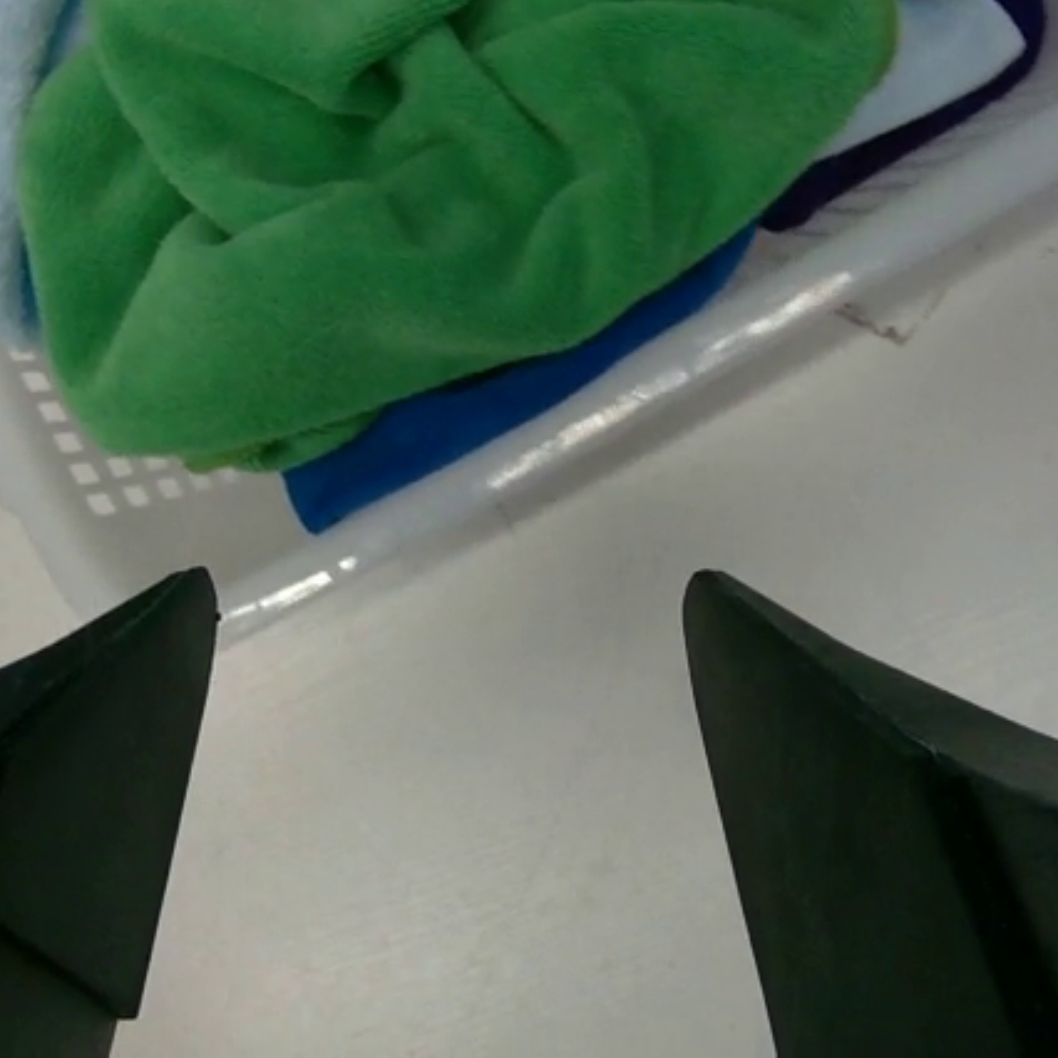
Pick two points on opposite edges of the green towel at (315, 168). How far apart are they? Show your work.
Physical size ≈ 17.2 cm
Edge pixels: (23, 168), (803, 168)
Size in the image = 803 − 23 = 780 px
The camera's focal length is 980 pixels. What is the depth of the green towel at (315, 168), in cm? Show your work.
Depth = focal length × physical size ÷ size in the image = 980 × 17.2 ÷ 780 = 21.6 cm
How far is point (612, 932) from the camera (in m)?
0.336
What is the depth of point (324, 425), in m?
0.229
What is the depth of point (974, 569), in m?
0.302
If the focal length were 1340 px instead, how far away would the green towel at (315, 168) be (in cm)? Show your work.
Depth = focal length × physical size ÷ size in the image = 1340 × 17.2 ÷ 780 = 29.5 cm
